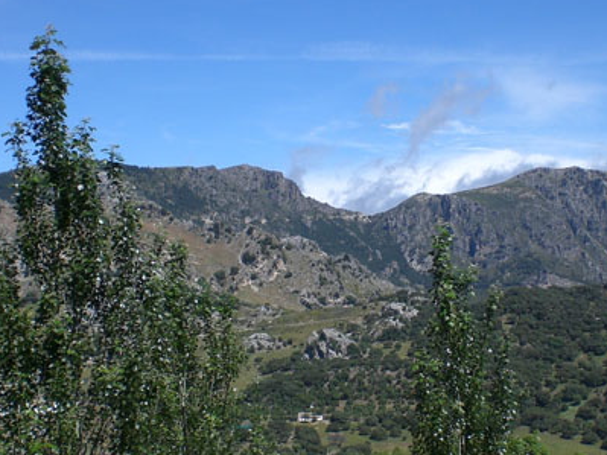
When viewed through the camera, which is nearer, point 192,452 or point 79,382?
point 79,382

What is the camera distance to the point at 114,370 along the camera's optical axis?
11.9 m

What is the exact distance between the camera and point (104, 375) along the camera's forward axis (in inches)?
466

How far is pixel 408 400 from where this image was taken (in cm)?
1632

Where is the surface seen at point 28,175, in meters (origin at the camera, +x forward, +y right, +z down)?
(12.12, -4.59, -0.86)

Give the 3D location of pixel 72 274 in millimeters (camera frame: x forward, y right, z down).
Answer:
(12229, -3920, 816)

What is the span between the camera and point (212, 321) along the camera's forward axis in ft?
56.8

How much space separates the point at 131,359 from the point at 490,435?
803 cm

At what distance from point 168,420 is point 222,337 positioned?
9.76 feet

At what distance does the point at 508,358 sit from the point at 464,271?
116 inches

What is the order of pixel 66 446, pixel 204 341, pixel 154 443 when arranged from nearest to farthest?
1. pixel 66 446
2. pixel 154 443
3. pixel 204 341

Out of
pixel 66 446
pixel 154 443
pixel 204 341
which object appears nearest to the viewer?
pixel 66 446

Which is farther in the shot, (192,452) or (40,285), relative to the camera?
(192,452)

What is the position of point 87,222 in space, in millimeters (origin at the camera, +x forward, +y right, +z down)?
(12544, -3754, -68)

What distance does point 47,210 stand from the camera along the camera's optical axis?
12.5m

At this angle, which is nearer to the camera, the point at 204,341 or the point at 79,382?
the point at 79,382

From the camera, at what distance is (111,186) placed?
526 inches

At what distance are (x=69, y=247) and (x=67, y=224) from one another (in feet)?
1.32

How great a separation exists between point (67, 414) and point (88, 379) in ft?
2.67

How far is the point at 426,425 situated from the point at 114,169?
8.02 meters

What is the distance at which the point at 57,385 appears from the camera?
11634mm

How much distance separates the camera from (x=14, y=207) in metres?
12.3

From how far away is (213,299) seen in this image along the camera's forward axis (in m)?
17.1
